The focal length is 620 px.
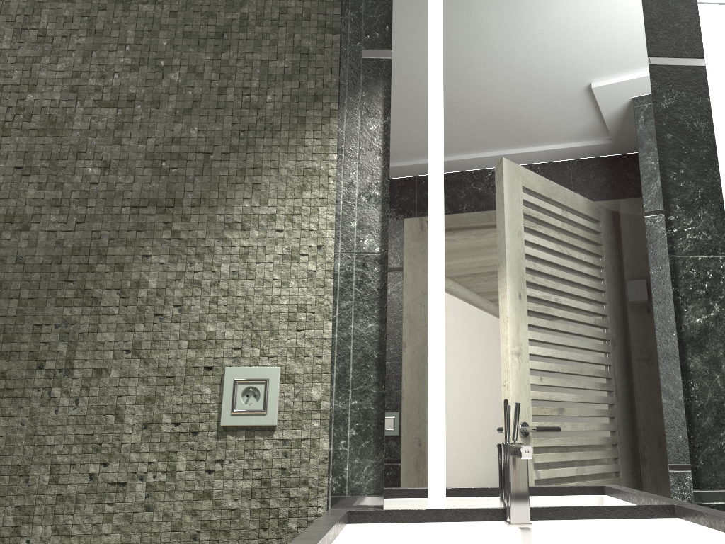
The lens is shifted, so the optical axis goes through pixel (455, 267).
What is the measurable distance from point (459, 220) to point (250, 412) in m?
0.65

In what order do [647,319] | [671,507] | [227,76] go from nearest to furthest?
[671,507] → [647,319] → [227,76]

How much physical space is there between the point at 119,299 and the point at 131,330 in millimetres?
81

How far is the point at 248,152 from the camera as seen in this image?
1.55 metres

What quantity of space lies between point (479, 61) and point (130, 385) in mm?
1149

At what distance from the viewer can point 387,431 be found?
1354 millimetres

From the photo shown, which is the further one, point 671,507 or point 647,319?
point 647,319

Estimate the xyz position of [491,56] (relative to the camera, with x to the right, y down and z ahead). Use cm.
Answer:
(9, -55, 162)

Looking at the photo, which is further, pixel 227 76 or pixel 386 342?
pixel 227 76

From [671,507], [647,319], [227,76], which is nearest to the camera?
[671,507]

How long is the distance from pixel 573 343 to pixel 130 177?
3.75 feet

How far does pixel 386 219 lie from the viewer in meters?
1.53

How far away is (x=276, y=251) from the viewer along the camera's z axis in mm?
1488

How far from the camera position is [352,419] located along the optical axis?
140 cm

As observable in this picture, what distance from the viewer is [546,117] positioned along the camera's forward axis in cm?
158

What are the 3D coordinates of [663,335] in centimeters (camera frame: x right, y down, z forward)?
(49, 16, 145)

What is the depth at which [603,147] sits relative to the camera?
157 centimetres

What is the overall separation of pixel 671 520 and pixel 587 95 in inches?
40.6

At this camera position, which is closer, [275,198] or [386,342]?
[386,342]

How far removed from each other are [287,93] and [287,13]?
0.79 ft

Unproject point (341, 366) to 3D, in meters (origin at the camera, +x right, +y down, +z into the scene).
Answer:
(-0.26, 0.23, 1.43)

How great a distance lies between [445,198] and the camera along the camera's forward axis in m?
1.50

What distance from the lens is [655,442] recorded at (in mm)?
1382
